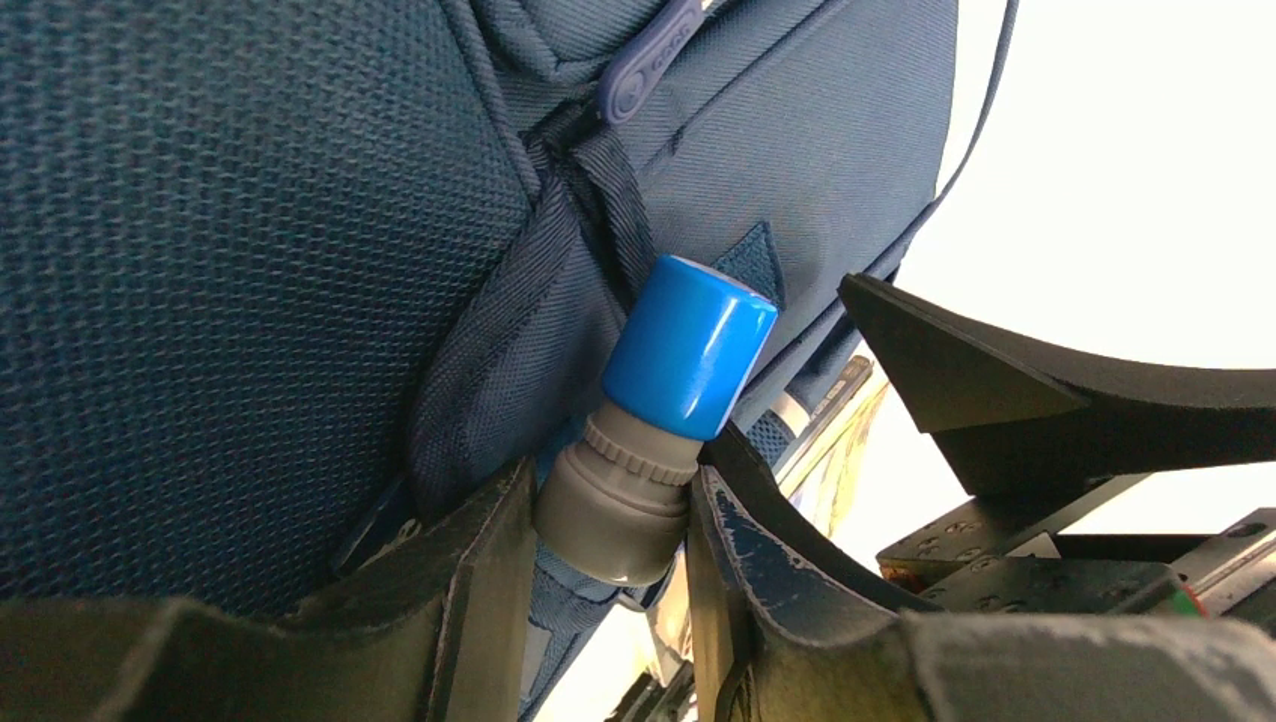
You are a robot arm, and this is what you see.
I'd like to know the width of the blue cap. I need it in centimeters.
2.7 cm
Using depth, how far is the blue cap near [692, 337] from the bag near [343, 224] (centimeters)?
6.4 cm
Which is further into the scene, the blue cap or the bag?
the blue cap
